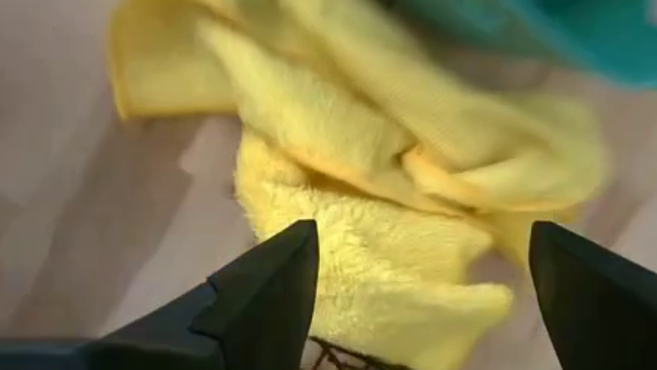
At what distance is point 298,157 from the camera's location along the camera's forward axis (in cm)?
20.0

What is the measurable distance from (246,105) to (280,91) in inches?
0.60

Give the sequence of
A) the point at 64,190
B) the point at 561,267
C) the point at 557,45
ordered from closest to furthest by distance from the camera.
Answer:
the point at 561,267, the point at 557,45, the point at 64,190

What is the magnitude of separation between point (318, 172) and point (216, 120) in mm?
64

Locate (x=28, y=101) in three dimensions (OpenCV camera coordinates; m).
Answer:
(-0.127, -0.036, 0.218)

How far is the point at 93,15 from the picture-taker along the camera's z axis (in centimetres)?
21.5

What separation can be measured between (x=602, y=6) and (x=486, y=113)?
0.09 metres

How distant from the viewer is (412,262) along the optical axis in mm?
195

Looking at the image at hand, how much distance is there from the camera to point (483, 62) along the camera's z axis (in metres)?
0.26

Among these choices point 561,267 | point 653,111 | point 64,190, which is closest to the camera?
point 561,267

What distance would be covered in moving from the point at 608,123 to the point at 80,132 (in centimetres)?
29.3

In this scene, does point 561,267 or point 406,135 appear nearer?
point 561,267

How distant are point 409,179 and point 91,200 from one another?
14.5cm

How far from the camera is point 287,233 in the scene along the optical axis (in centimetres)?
9.7

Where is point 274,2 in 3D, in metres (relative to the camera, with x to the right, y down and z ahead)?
(-0.022, -0.075, 0.196)

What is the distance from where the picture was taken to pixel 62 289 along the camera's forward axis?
240 millimetres

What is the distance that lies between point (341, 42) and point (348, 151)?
45mm

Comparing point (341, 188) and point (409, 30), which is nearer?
point (341, 188)

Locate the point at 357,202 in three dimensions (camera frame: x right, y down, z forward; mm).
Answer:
(12, 7, 196)

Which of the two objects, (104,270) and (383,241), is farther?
(104,270)

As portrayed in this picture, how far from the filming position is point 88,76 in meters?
0.22

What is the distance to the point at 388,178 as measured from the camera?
0.673 ft

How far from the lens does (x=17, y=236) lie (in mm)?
230
